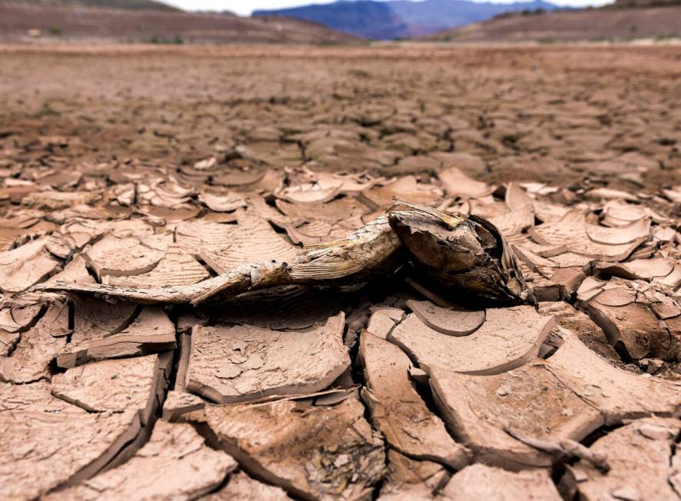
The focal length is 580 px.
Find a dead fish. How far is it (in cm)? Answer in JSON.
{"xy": [365, 260], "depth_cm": 51.0}
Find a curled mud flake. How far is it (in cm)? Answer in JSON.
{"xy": [514, 411], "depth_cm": 41.8}
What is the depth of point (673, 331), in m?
0.510
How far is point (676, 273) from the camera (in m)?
0.590
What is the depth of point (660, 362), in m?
0.493
